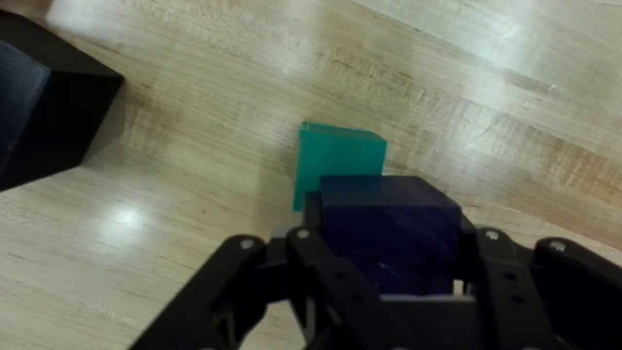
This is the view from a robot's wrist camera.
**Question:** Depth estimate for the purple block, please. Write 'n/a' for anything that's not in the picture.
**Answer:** About 131 millimeters

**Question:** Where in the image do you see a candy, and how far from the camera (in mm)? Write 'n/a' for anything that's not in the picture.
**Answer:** n/a

